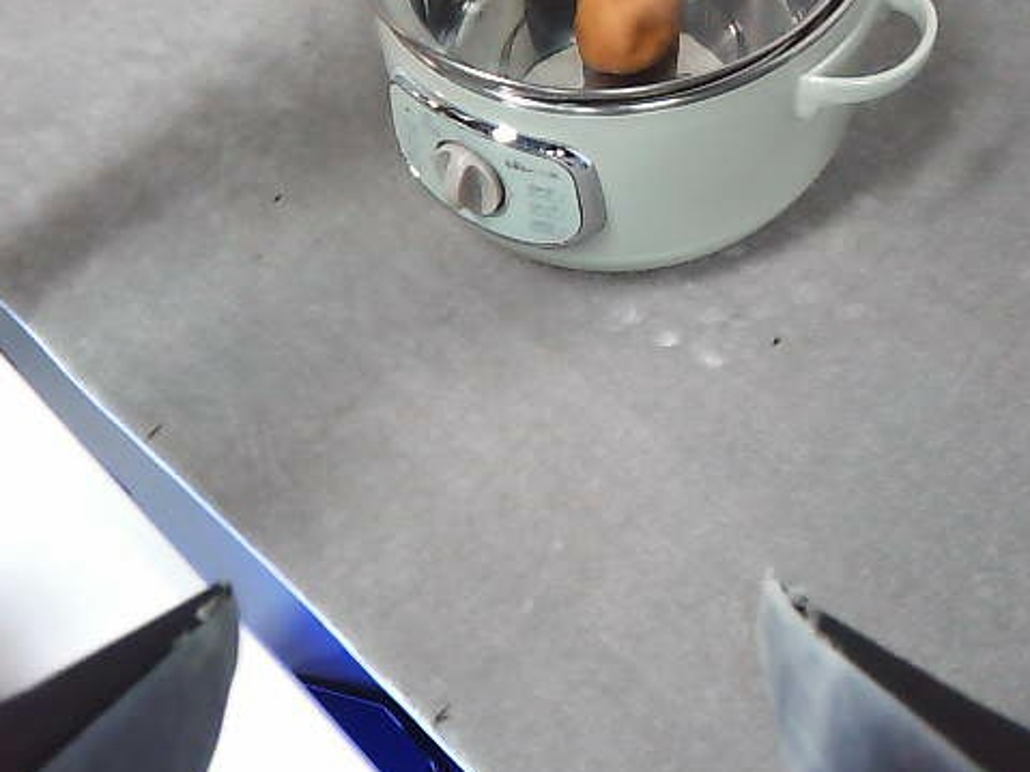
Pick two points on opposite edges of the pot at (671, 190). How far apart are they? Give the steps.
Real size: about 23.0 cm
Edges: (388, 90), (899, 90)
Size in the image = 899 - 388 = 511 px
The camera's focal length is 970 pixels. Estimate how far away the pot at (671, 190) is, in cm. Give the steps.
Depth = focal length * real size / size in the image = 970 * 23.0 / 511 = 43.7 cm
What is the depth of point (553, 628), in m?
0.444
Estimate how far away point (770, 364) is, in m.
0.488
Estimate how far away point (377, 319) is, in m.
0.528
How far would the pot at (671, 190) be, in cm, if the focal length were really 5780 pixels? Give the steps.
Depth = focal length * real size / size in the image = 5780 * 23.0 / 511 = 260.2 cm
